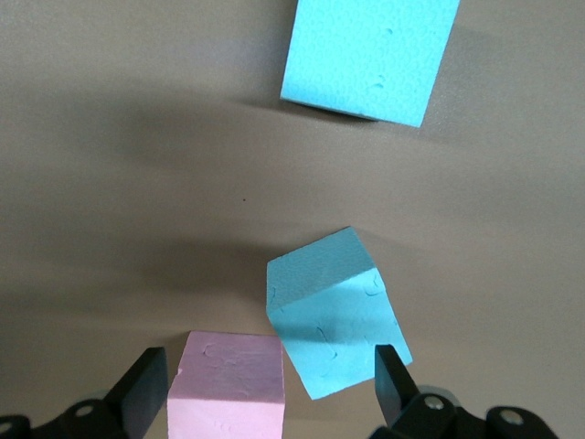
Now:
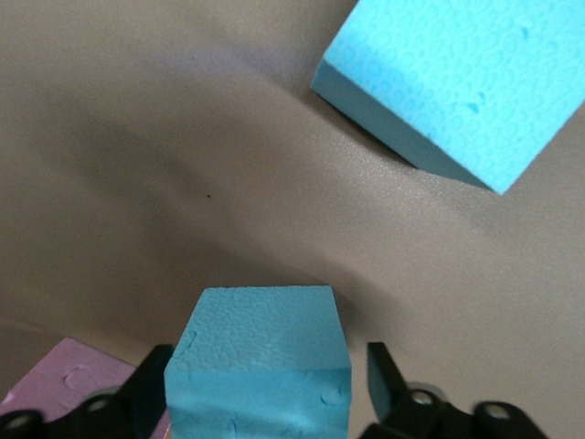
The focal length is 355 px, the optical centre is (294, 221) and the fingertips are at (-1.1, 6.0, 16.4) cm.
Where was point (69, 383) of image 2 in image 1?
[209, 354]
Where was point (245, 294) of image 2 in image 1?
[295, 255]
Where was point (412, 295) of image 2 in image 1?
[412, 209]
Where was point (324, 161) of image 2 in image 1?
[311, 143]
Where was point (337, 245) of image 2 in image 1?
[344, 196]
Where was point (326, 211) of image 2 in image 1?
[327, 176]
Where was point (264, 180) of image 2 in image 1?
[276, 173]
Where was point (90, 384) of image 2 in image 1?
[221, 352]
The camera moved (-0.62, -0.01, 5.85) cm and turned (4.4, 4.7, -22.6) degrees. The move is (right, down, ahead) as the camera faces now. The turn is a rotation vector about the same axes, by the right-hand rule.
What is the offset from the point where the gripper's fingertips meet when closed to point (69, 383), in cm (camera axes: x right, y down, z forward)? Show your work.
Same point in image 1: (209, 354)
Lens distortion: small
With the camera's turn undone = (209, 354) rotated by (-4.4, -4.7, 22.6) degrees = (122, 338)
Parallax in x = 122 − 69 = 53 px
Pixels from centre = 122 − 294 = -172 px
Depth = (focal length × move right − pixels from centre × move ahead) / parallax = (355 × (-0.62) − (-172) × 5.85) / 53 = (-220.1 − (-1006.2)) / 53 = 786.1 / 53 = 14.8 cm
Right of the camera ≈ -9.5 cm
Down from the camera ≈ 6.9 cm
From the fingertips = (right, down, depth) − fingertips = (-9.5, 6.9, 14.8) − (-1.1, 6.0, 16.4) = (-8.4, 0.9, -1.6) cm
Between the fingers? no
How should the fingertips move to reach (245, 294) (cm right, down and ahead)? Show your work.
Same point in image 1: (295, 255)
Lens distortion: small
With the camera's turn undone = (295, 255) rotated by (-4.4, -4.7, 22.6) degrees = (248, 274)
Parallax in y = 274 − 294 = -20 px
Pixels from centre = 274 − 221 = 53 px
Depth = (focal length × move down − pixels from centre × move ahead) / parallax = (355 × (-0.01) − 53 × 5.85) / (-20) = (-3.55 − 310.05) / (-20) = -313.6 / (-20) = 15.7 cm
Right of the camera = (x − centre x) × depth / focal length = (245 − 294) × 15.7 / 355 = -2.2 cm
Down from the camera = (y − centre y) × depth / focal length = (294 − 221) × 15.7 / 355 = 3.2 cm
From the fingertips = (right, down, depth) − fingertips = (-2.2, 3.2, 15.7) − (-1.1, 6.0, 16.4) = (-1.1, -2.8, -0.7) cm
Between the fingers? no
